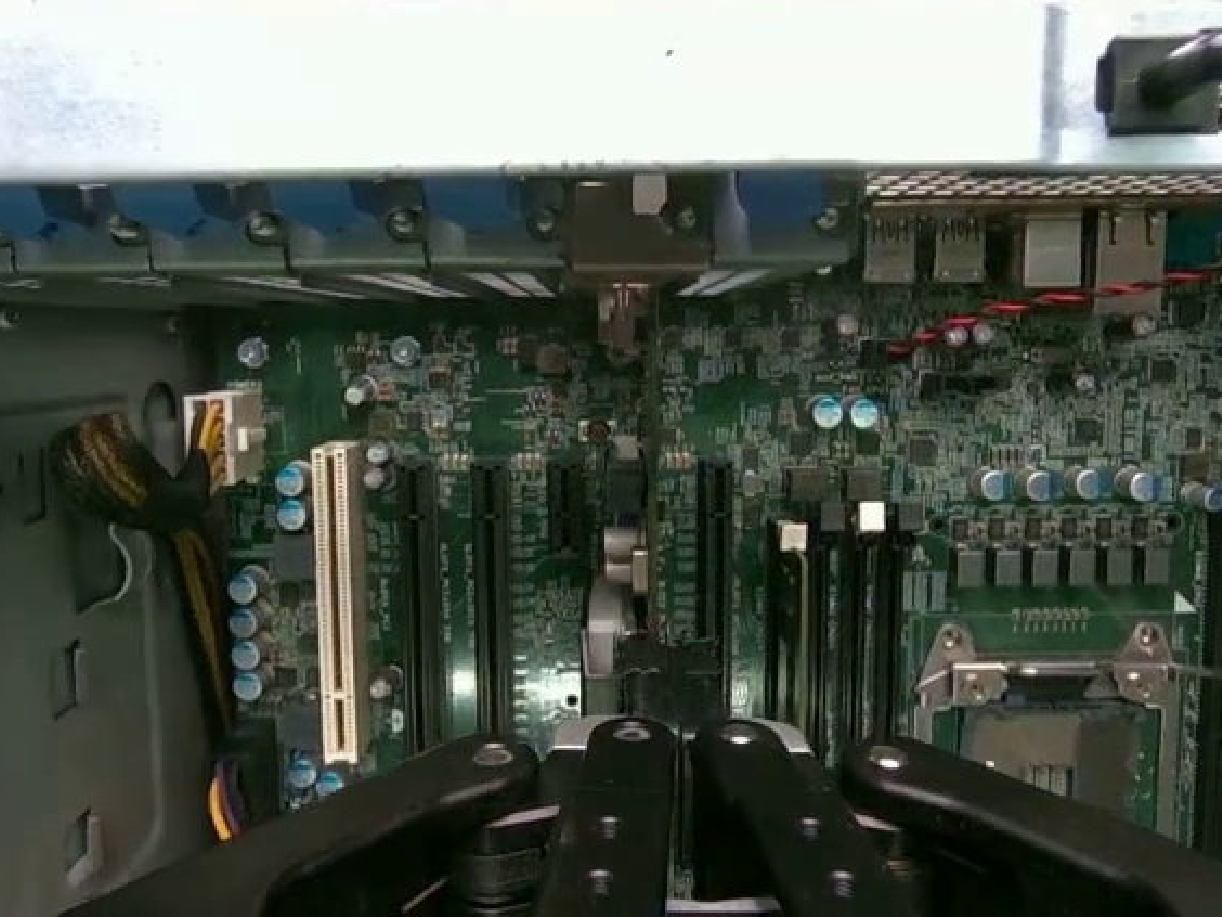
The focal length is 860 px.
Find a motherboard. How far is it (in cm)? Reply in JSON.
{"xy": [683, 506], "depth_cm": 23.5}
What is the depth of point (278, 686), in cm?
23.6
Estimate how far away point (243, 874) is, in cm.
7.8
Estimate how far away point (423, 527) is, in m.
0.233
